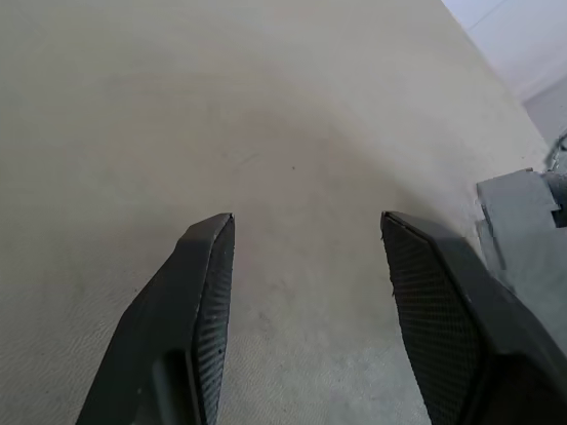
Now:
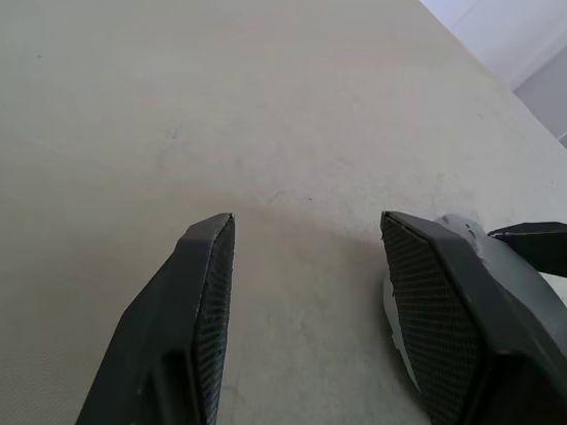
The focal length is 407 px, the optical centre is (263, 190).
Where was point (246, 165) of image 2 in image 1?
[244, 133]
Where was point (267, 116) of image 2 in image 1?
[272, 87]
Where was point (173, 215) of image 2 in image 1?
[158, 169]
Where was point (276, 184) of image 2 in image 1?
[273, 158]
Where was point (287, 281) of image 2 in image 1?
[273, 263]
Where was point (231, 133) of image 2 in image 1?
[232, 97]
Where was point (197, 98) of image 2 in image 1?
[201, 53]
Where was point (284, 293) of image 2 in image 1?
[269, 274]
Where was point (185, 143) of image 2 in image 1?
[181, 96]
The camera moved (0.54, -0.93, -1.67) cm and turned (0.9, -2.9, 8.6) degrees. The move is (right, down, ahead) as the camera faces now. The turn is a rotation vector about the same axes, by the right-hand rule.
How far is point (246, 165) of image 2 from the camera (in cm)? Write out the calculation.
Match in image 1: (244, 133)
Lens distortion: small
Corrected for the turn = (244, 133) rotated by (-0.9, 2.9, -8.6) degrees = (257, 141)
Disparity in y = 141 - 165 = -24 px
Pixels from centre = 141 - 190 = -49 px
Depth = (focal length * move down - pixels from centre * move ahead) / disparity = (407 * (-0.93) - (-49) * (-1.67)) / (-24) = (-378.51 - 81.83) / (-24) = -460.34 / (-24) = 19.2 cm
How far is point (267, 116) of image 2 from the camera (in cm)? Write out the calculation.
Match in image 1: (272, 87)
Lens distortion: small
Corrected for the turn = (272, 87) rotated by (-0.9, 2.9, -8.6) degrees = (277, 92)
Disparity in y = 92 - 116 = -24 px
Pixels from centre = 92 - 190 = -98 px
Depth = (focal length * move down - pixels from centre * move ahead) / disparity = (407 * (-0.93) - (-98) * (-1.67)) / (-24) = (-378.51 - 163.66) / (-24) = -542.17 / (-24) = 22.6 cm
